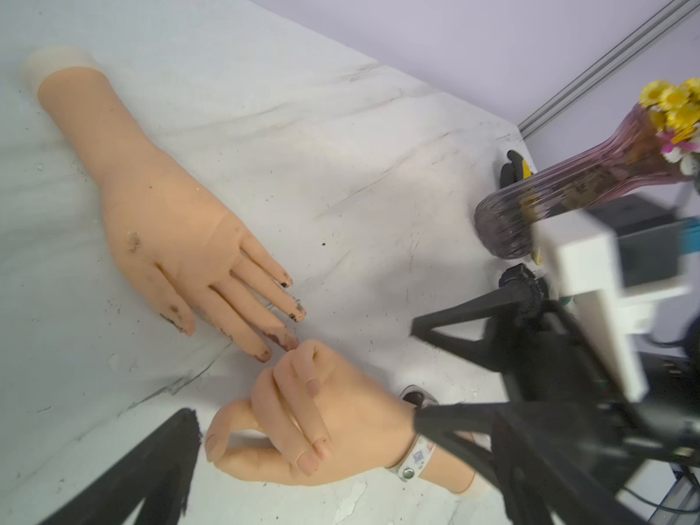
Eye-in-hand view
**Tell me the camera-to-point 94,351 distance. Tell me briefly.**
Roughly 188 millimeters.

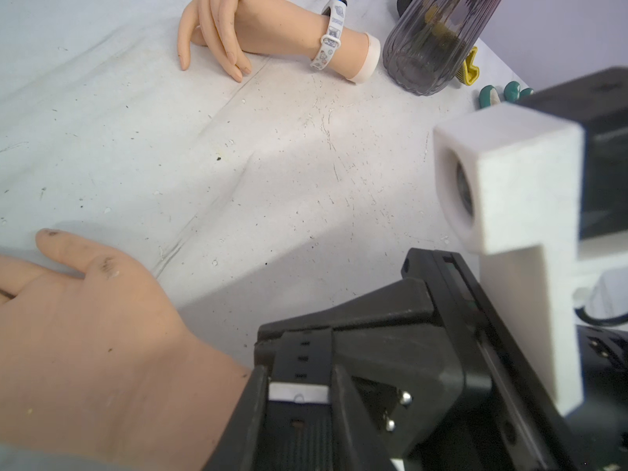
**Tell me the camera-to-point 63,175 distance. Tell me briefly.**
Roughly 182 millimeters.

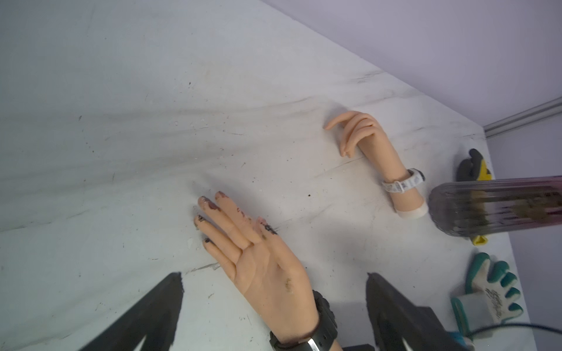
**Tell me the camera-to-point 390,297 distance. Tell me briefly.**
Roughly 79 millimeters.

